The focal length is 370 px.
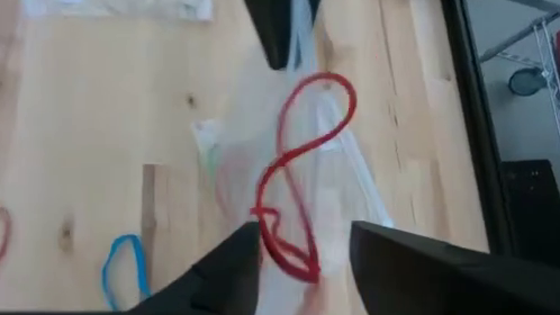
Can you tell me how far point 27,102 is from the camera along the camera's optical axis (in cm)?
26.7

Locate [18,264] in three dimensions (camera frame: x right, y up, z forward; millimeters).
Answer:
(-176, -72, 236)

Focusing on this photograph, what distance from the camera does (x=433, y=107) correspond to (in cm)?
42.6

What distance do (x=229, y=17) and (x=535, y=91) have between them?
5.561ft

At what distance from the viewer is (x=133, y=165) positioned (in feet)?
0.927

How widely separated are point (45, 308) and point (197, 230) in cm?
11.4

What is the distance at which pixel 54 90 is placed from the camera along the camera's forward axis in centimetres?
27.7

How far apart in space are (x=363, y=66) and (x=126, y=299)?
0.321 metres

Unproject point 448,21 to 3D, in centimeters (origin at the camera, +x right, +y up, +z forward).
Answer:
(21.2, 17.1, 47.3)

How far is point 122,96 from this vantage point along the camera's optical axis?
295 mm

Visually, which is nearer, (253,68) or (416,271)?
(416,271)

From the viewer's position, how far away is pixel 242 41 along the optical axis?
353mm

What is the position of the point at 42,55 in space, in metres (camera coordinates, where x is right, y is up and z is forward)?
(-0.186, 0.079, 0.281)

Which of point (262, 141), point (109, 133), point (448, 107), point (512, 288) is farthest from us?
point (448, 107)

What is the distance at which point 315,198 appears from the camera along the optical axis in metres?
0.334

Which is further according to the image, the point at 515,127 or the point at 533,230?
the point at 515,127

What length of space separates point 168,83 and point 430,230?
29.2cm

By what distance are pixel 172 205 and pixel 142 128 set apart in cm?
6.7

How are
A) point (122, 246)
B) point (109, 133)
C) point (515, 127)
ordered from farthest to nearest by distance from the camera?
point (515, 127)
point (109, 133)
point (122, 246)

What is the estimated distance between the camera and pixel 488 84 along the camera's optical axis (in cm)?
160.8

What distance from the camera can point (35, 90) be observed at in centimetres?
27.2

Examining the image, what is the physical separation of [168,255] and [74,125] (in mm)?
123
